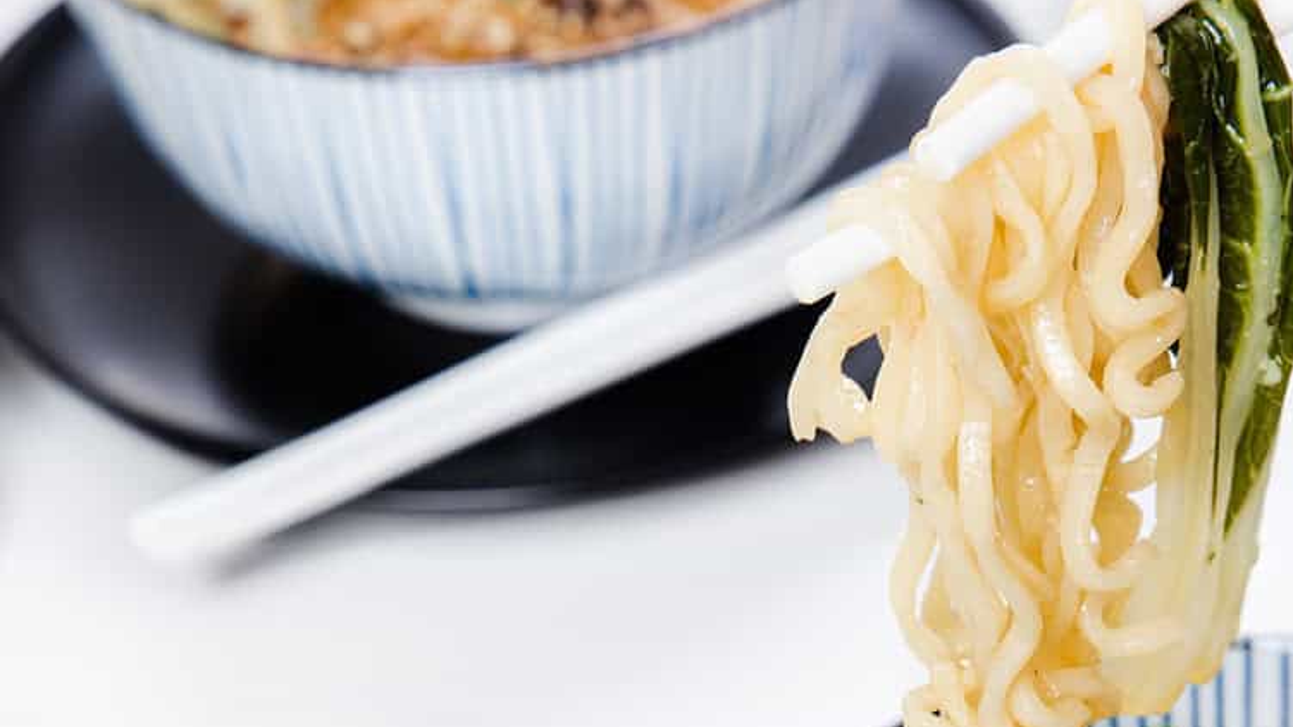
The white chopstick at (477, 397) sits 0.582 meters from the camera.
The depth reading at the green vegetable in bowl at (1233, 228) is 0.411 meters.
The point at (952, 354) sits 0.408 meters from the camera.
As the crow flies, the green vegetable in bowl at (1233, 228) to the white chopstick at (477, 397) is 0.208 meters.
